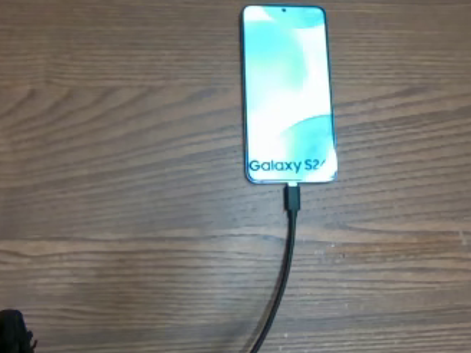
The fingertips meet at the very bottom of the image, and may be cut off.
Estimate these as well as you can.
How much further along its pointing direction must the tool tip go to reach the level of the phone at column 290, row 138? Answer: 29 centimeters
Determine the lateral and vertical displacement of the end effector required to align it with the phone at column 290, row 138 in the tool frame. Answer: right by 3 centimeters; down by 7 centimeters
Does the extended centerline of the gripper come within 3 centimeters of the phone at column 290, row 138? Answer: no
